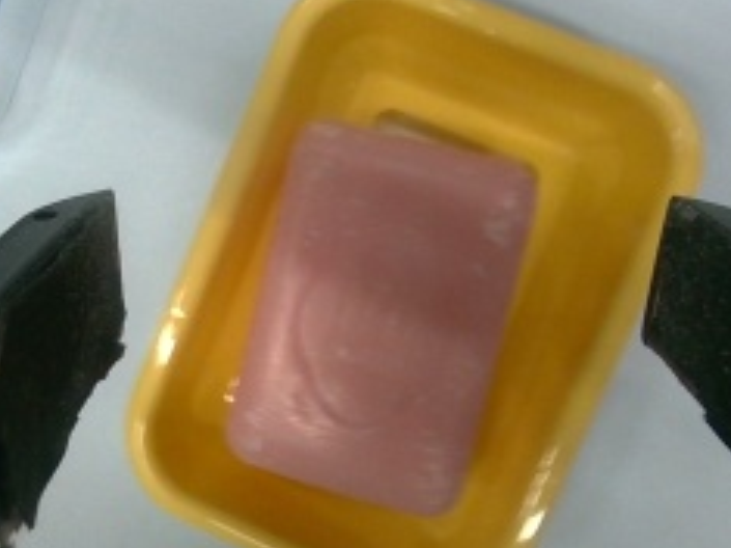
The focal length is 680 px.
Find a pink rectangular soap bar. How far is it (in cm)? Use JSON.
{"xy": [384, 312], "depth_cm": 13.8}
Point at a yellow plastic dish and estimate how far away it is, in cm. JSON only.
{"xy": [608, 141], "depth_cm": 15.3}
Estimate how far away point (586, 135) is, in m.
0.16
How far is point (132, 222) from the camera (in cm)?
18.7
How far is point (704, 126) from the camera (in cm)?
16.9
